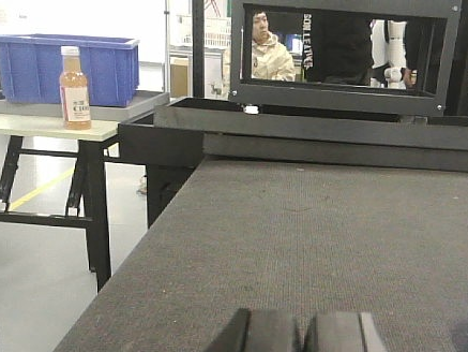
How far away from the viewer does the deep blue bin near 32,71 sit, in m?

Roughly 1.314 m.

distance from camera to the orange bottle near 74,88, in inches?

Maybe 50.2 in.

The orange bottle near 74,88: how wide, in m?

Maybe 0.060 m.

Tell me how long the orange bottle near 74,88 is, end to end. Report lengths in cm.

Estimated 19.1 cm.

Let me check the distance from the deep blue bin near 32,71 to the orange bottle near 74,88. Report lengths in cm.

Close to 13.5 cm.

